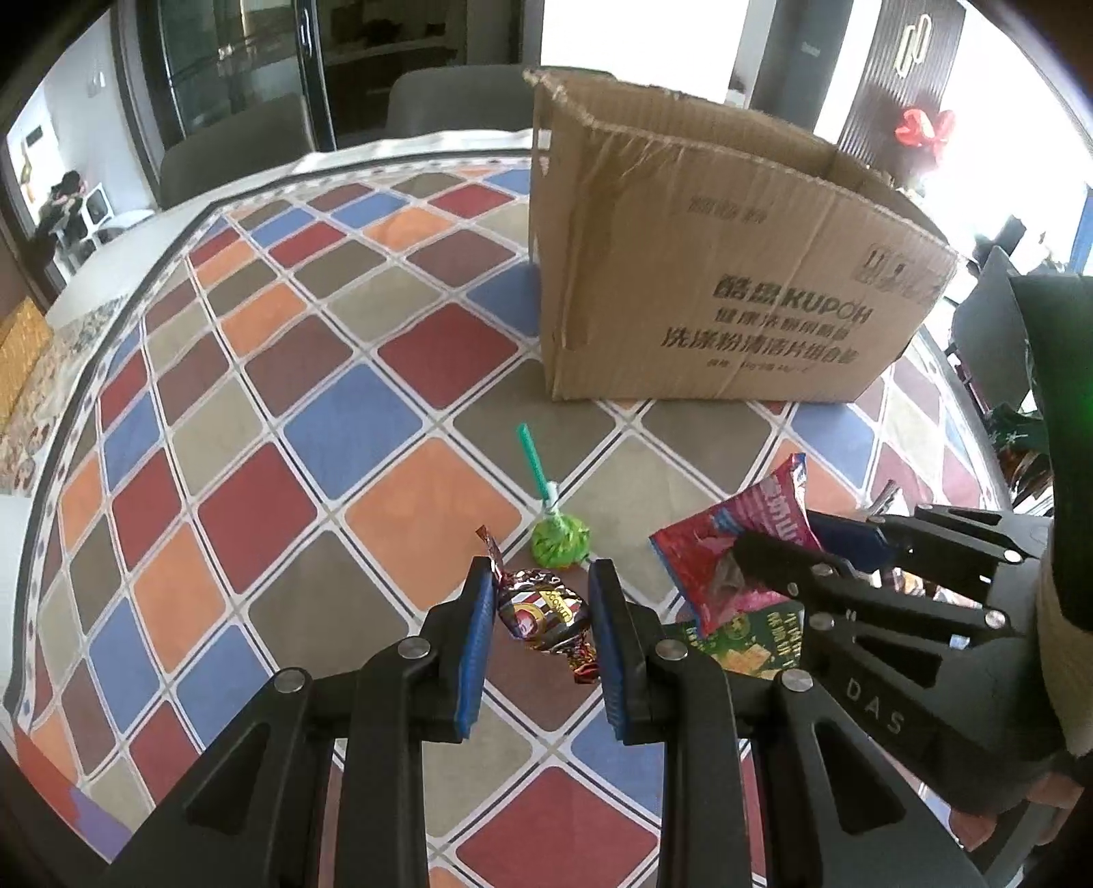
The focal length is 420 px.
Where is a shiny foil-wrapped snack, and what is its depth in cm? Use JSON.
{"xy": [544, 615], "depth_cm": 10.9}
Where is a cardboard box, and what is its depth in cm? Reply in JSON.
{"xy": [711, 251], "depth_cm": 13.9}
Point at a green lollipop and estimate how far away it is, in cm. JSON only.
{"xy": [559, 537], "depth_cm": 17.1}
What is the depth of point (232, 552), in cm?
17.8
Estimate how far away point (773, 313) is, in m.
0.168
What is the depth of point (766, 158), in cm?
20.5
